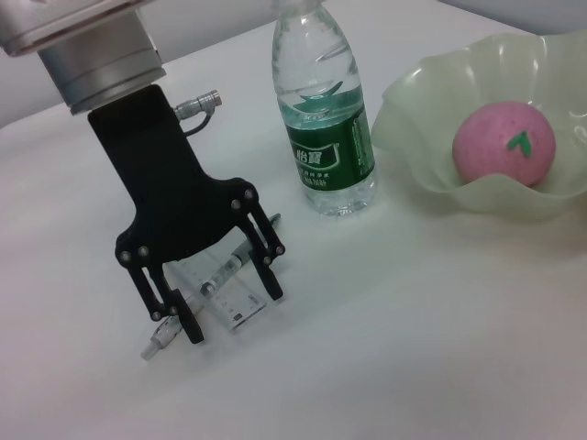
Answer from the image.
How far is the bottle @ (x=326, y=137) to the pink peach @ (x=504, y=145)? 4.7 inches
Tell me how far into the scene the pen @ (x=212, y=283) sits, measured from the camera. 15.5 inches
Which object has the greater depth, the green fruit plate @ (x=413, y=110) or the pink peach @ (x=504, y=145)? the green fruit plate
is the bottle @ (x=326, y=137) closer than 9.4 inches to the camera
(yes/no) no
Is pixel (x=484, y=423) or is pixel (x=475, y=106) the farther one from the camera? pixel (x=475, y=106)
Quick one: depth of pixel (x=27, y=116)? 31.1 inches
